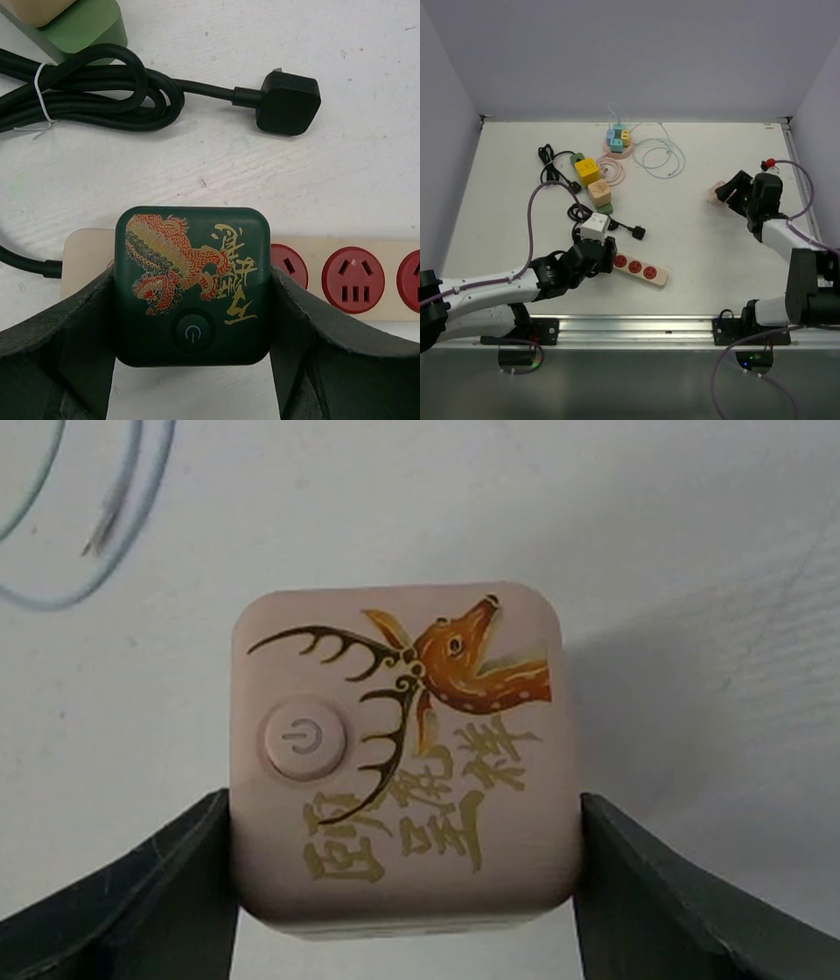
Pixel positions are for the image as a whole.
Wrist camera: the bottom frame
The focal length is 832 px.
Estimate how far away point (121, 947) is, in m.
0.086
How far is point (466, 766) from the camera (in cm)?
12.8
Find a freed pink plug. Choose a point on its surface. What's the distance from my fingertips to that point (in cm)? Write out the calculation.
Where the fingertips would meet: at (409, 815), depth ≈ 14.9 cm
Freed pink plug: at (405, 755), depth ≈ 12.8 cm
Forward = object depth - fingertip depth = 12.8 - 14.9 = -2.1 cm
Right of the fingertips ≈ 0.0 cm
Down from the fingertips ≈ -1.2 cm
Distance = sqrt(forward^2 + right^2 + down^2) = sqrt((-2.1)^2 + 0.0^2 + (-1.2)^2) = 2.4 cm
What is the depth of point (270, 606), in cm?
13.4
